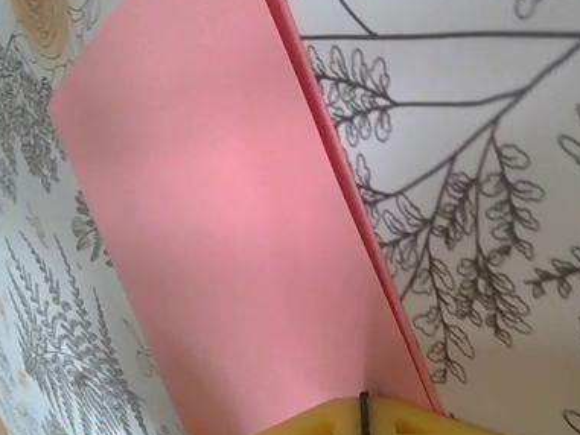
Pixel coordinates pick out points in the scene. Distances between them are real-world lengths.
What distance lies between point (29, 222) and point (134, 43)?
0.417 feet

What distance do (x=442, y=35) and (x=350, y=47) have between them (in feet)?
0.048

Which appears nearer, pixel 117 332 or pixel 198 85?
pixel 198 85

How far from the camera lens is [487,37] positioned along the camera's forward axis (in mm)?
59

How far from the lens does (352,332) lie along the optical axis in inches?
3.57

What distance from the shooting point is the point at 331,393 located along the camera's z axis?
10.0cm

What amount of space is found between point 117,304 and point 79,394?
8.7 centimetres

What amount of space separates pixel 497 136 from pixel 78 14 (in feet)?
0.359

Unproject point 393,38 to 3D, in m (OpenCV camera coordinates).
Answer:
(0.012, -0.021, 0.069)

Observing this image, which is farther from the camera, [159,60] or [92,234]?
[92,234]

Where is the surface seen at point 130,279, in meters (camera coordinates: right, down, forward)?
(-0.041, 0.016, 0.160)

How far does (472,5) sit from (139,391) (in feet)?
0.519

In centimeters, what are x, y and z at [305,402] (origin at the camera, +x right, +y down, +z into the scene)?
(0.3, 3.3, 10.8)

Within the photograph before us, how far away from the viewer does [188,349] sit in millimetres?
143

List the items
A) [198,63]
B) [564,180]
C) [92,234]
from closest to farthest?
[564,180] < [198,63] < [92,234]

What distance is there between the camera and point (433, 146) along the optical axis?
0.069 m

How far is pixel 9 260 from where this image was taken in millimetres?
270

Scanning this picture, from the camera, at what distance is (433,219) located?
72mm

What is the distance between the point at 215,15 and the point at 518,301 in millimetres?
63

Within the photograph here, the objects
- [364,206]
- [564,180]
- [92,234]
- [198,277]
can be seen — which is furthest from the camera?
[92,234]

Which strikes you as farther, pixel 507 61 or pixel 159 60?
pixel 159 60

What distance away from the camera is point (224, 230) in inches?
4.40

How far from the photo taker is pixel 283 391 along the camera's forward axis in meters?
0.113
